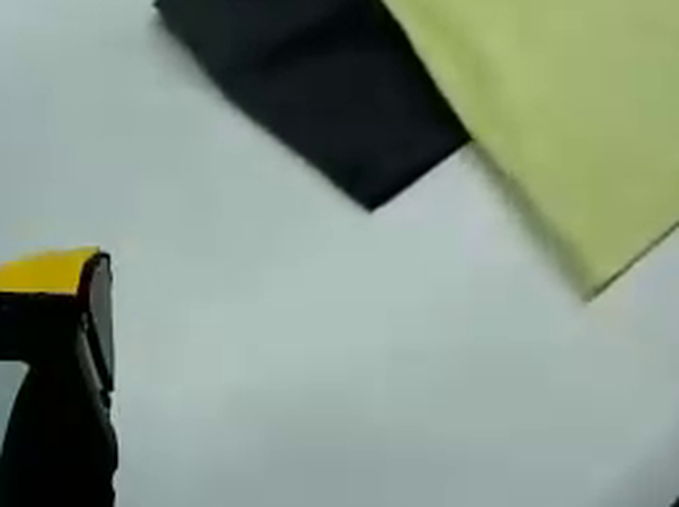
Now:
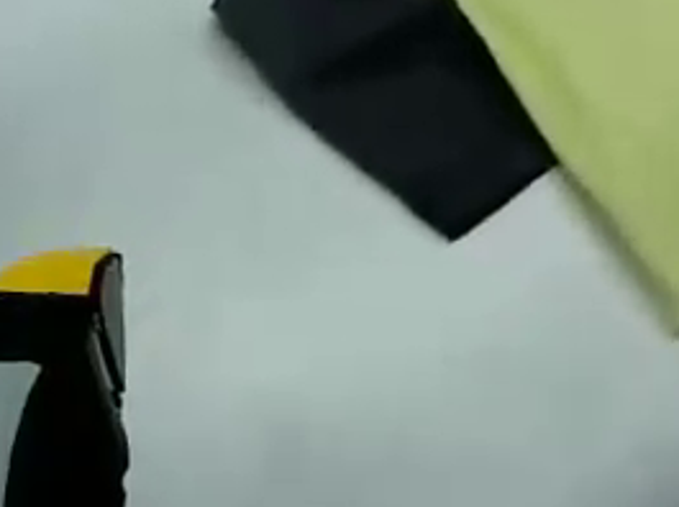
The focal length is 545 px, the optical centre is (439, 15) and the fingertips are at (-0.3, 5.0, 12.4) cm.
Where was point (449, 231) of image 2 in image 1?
[370, 205]
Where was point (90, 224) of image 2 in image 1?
[48, 222]
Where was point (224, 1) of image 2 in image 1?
out of view
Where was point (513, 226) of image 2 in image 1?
[431, 200]
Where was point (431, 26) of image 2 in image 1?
[355, 17]
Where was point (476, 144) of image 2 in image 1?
[395, 124]
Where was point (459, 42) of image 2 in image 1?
[380, 30]
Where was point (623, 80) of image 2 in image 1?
[538, 62]
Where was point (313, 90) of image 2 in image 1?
[249, 80]
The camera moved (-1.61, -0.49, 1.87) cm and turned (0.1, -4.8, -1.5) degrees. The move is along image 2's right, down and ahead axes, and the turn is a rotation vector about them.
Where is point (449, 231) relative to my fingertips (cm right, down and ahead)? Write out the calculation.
In image 1: (370, 205)
Lens distortion: too large to triangulate
Estimated depth ≈ 20.1 cm
Right of the camera ≈ 0.4 cm
Down from the camera ≈ 8.5 cm
From the fingertips = (right, down, depth) − fingertips = (0.4, 8.5, 20.1) − (-0.3, 5.0, 12.4) = (0.7, 3.5, 7.7) cm
Between the fingers? no
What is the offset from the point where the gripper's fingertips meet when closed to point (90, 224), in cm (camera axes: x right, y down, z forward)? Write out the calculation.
In image 1: (48, 222)
Lens distortion: too large to triangulate
Estimated depth ≈ 18.7 cm
Right of the camera ≈ -15.0 cm
Down from the camera ≈ 9.0 cm
From the fingertips = (right, down, depth) − fingertips = (-15.0, 9.0, 18.7) − (-0.3, 5.0, 12.4) = (-14.7, 4.0, 6.3) cm
Between the fingers? no
